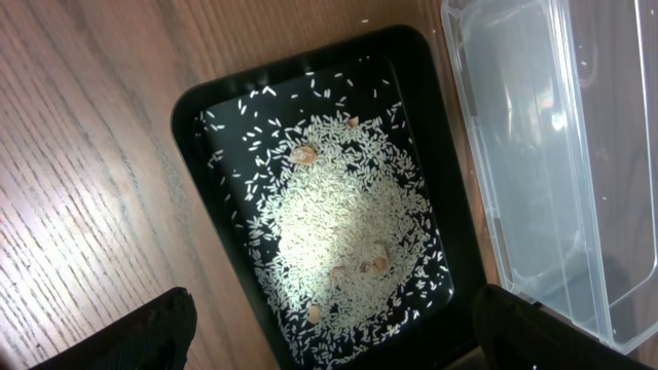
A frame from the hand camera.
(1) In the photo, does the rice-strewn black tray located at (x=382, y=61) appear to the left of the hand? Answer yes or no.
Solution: no
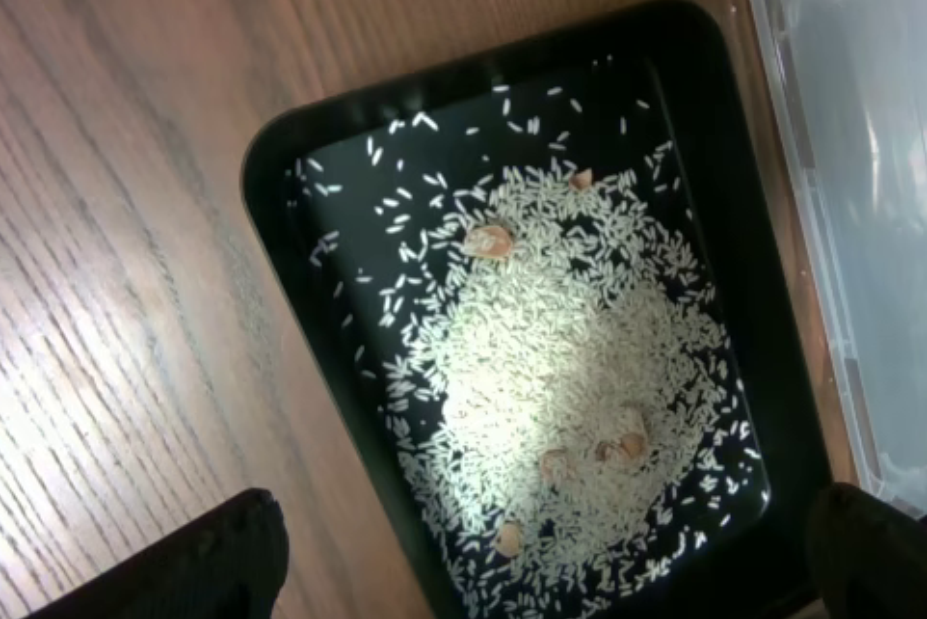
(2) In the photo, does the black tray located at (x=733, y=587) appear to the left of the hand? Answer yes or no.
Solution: no
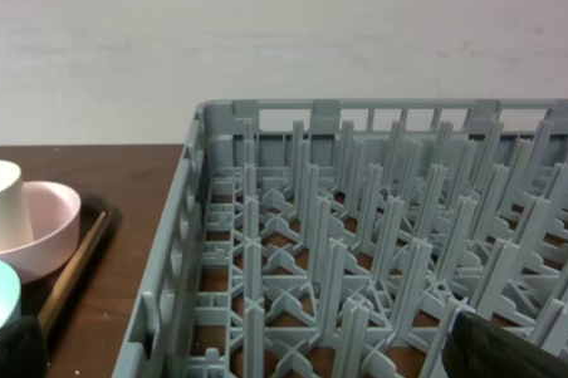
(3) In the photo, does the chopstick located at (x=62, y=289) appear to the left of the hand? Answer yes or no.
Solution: yes
